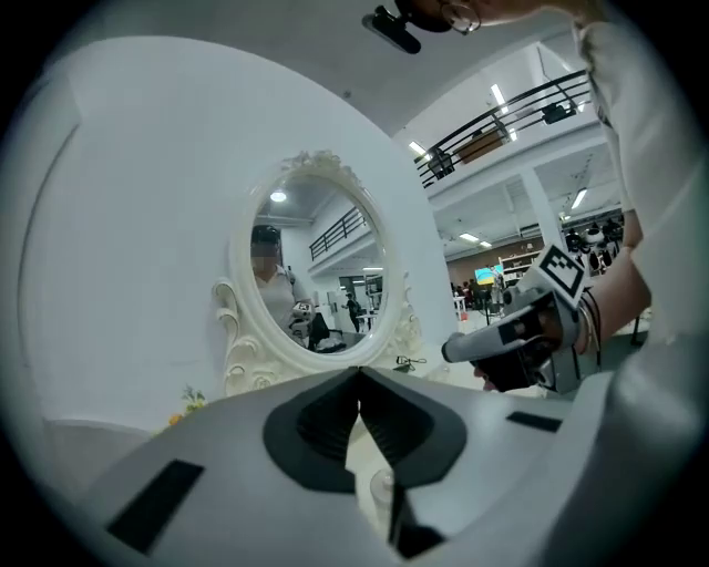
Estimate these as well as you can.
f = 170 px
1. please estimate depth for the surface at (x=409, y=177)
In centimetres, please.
The surface at (x=409, y=177) is at a depth of 91.7cm.
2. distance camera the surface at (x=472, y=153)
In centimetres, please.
The z-distance from the camera to the surface at (x=472, y=153) is 204.9cm.
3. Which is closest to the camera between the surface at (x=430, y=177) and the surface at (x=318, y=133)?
Comparing the surface at (x=430, y=177) and the surface at (x=318, y=133), the smaller distance from the camera belongs to the surface at (x=318, y=133).
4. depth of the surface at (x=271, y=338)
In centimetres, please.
From where the picture was taken, the surface at (x=271, y=338) is about 32.6cm away.
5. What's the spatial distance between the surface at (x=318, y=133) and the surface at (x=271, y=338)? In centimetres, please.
Going straight from the surface at (x=318, y=133) to the surface at (x=271, y=338) covers 74.6cm.
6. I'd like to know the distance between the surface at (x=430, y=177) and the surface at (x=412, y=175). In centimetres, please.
The segment joining the surface at (x=430, y=177) and the surface at (x=412, y=175) has a length of 237.1cm.
